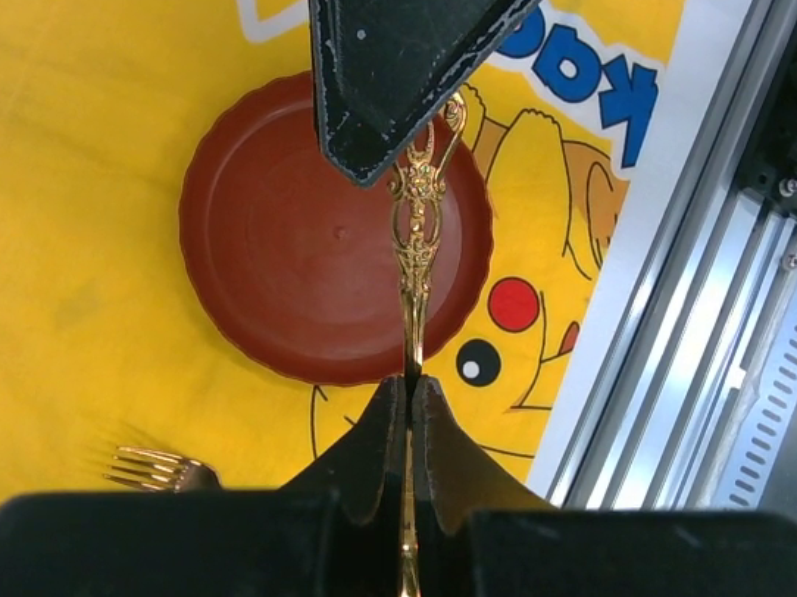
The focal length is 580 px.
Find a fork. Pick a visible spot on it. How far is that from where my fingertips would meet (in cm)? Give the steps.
Where the fingertips would meet: pixel (409, 394), depth ≈ 14.9 cm
Fork: pixel (144, 469), depth ≈ 30.9 cm
Ahead = object depth − fingertip depth = 30.9 − 14.9 = 16.0 cm
Right of the fingertips ≈ -14.2 cm
Down from the fingertips ≈ 6.2 cm
Straight-line distance = √(ahead² + right² + down²) = √(16.0² + (-14.2)² + 6.2²) = 22.3 cm
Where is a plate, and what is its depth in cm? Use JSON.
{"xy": [291, 268], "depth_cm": 32.8}
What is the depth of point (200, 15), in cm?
31.7
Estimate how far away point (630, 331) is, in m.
0.388
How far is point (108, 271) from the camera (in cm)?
30.6
